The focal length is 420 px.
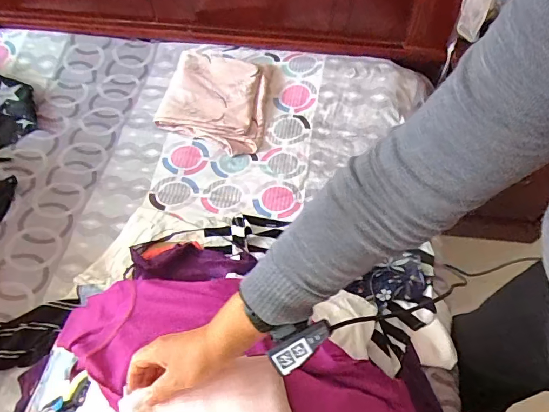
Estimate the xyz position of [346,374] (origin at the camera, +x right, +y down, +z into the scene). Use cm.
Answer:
(9.9, 23.1, 57.0)

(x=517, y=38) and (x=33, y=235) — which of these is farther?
(x=33, y=235)

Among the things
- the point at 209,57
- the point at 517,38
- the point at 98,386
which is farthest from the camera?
the point at 209,57

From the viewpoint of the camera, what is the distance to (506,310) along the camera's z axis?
74.3 cm

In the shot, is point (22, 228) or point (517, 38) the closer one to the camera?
point (517, 38)

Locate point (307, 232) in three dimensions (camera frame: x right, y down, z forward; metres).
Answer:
(0.030, 0.023, 0.374)

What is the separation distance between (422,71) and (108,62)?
820mm

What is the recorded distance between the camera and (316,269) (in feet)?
1.243

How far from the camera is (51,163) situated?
934 mm

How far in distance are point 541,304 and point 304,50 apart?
2.528ft

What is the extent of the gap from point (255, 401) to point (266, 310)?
126 mm

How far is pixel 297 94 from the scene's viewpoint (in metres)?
1.002

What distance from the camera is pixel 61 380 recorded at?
1.981 feet

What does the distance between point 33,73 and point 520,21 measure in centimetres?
120.5

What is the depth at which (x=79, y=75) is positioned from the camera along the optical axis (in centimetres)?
109.5

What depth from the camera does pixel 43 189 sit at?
2.938 feet

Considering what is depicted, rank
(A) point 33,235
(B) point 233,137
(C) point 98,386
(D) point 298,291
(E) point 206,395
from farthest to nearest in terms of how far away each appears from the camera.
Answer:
(B) point 233,137 → (A) point 33,235 → (C) point 98,386 → (E) point 206,395 → (D) point 298,291

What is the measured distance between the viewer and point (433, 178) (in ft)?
0.975

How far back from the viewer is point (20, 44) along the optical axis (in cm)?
114.8

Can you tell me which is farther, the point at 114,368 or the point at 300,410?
the point at 114,368

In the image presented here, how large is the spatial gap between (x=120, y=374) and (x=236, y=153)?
54.3 cm

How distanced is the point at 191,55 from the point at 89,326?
28.19 inches

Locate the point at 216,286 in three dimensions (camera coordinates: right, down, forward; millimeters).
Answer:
(-88, 123, 634)
